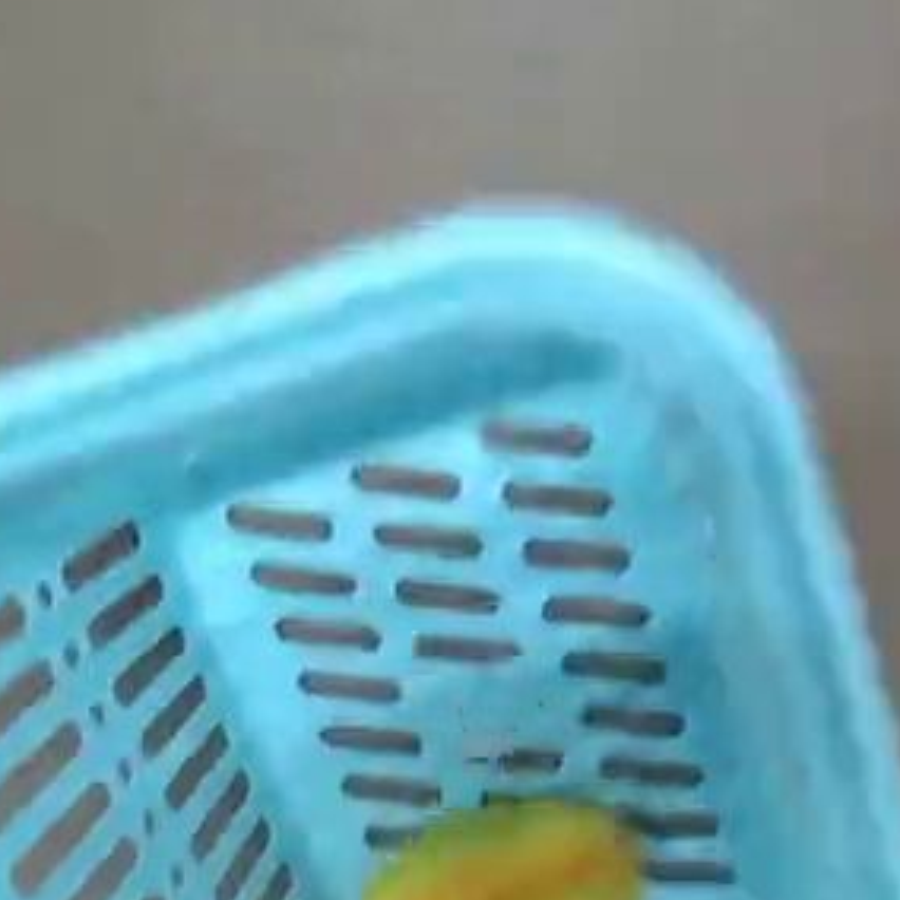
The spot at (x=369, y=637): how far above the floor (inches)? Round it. It's 0 inches up.
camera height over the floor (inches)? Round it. It's 16 inches up.
